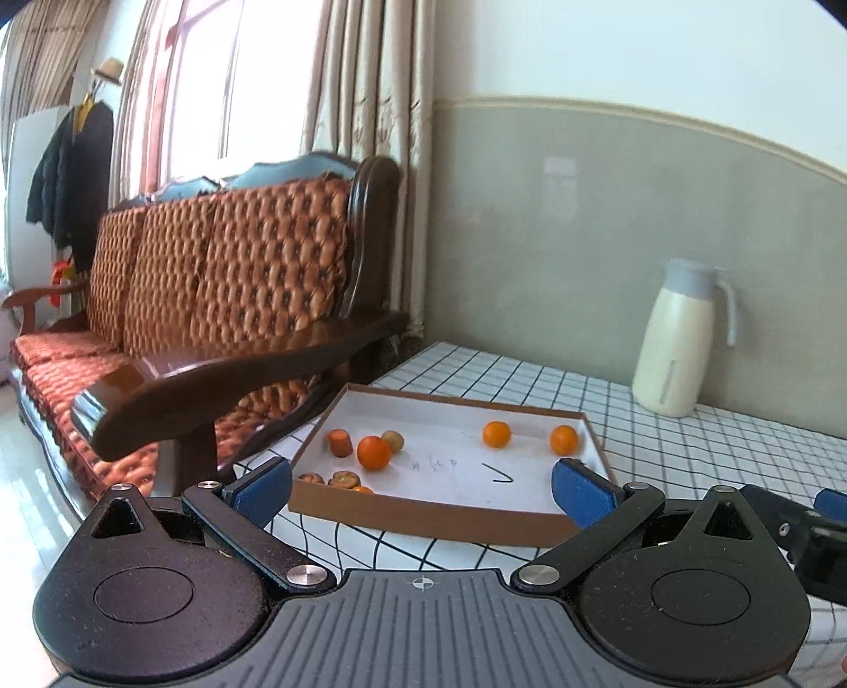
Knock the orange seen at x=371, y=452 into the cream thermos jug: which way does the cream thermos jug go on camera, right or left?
right
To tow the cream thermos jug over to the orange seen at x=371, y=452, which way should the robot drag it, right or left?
left
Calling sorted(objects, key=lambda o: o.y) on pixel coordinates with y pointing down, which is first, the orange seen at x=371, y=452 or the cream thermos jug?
the cream thermos jug
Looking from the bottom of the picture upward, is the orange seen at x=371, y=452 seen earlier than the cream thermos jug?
yes
